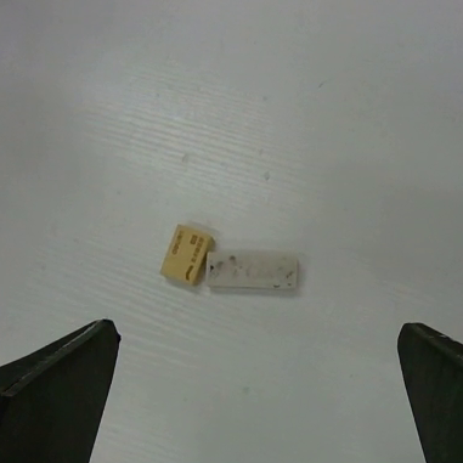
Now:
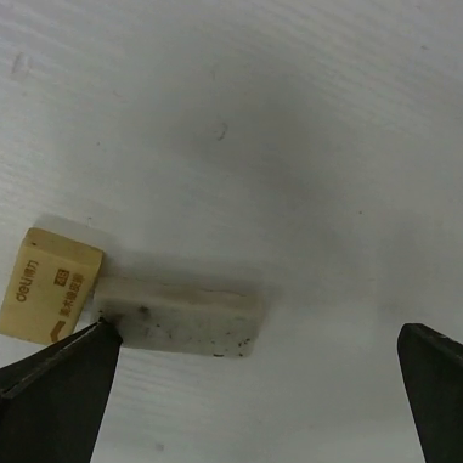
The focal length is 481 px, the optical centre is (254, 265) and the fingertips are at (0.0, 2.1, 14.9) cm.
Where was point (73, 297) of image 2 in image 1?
[198, 251]
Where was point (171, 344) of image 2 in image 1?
[248, 280]
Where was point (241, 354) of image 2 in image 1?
[289, 284]
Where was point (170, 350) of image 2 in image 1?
[248, 283]
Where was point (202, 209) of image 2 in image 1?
[262, 208]
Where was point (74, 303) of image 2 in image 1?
[198, 254]
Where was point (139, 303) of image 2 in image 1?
[230, 254]
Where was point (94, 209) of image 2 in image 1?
[211, 216]
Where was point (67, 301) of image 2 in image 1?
[195, 254]
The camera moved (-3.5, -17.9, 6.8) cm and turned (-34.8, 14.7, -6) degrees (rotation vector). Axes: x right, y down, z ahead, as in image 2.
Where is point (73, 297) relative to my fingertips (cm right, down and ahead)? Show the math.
Same point in image 1: (198, 251)
Lens distortion: small
Without the rotation = (198, 251) rotated by (34.8, -14.7, 6) degrees = (51, -125)
Disparity in y = -125 − 297 = -422 px
Pixels from centre = -125 − 265 = -390 px
Depth = (focal length × move down − pixels from centre × move ahead) / disparity = (481 × (-17.9) − (-390) × 6.8) / (-422) = (-8609.9 − (-2652)) / (-422) = -5957.9 / (-422) = 14.1 cm
Right of the camera = (x − centre x) × depth / focal length = (73 − 254) × 14.1 / 481 = -5.3 cm
Down from the camera = (y − centre y) × depth / focal length = (297 − 265) × 14.1 / 481 = 0.9 cm
From the fingertips = (right, down, depth) − fingertips = (-5.3, 0.9, 14.1) − (0.0, 2.1, 14.9) = (-5.3, -1.2, -0.8) cm
Between the fingers? no
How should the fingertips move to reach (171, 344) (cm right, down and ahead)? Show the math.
Same point in image 1: (248, 280)
Lens distortion: small
Without the rotation = (248, 280) rotated by (34.8, -14.7, 6) degrees = (120, -64)
Disparity in y = -64 − 344 = -408 px
Pixels from centre = -64 − 265 = -329 px
Depth = (focal length × move down − pixels from centre × move ahead) / disparity = (481 × (-17.9) − (-329) × 6.8) / (-408) = (-8609.9 − (-2237.2)) / (-408) = -6372.7 / (-408) = 15.6 cm
Right of the camera = (x − centre x) × depth / focal length = (171 − 254) × 15.6 / 481 = -2.7 cm
Down from the camera = (y − centre y) × depth / focal length = (344 − 265) × 15.6 / 481 = 2.6 cm
From the fingertips = (right, down, depth) − fingertips = (-2.7, 2.6, 15.6) − (0.0, 2.1, 14.9) = (-2.7, 0.5, 0.7) cm
Between the fingers? maybe
